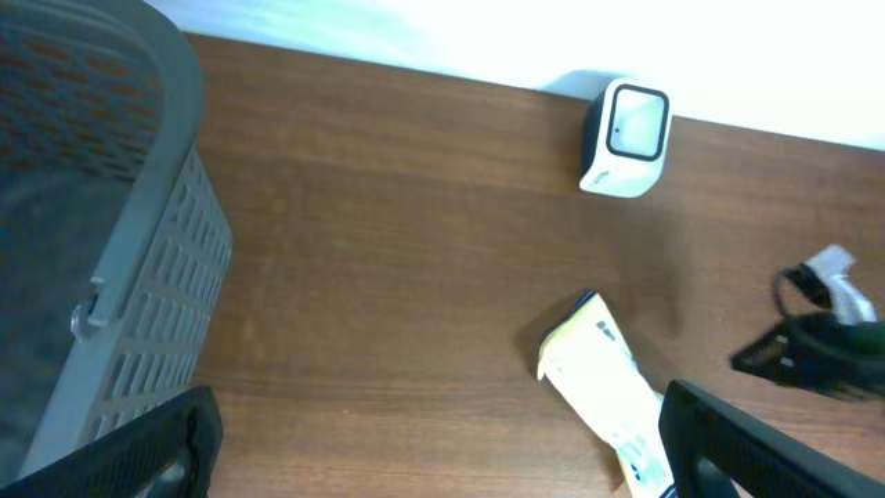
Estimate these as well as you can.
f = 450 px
Q1. how far left right up down to get on the basket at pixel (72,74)
A rough figure will do.
A1. left: 0.26 meters, up: 0.05 meters

Q2. What's the depth of the basket in this frame? A rough figure will do.
A2. 0.31 meters

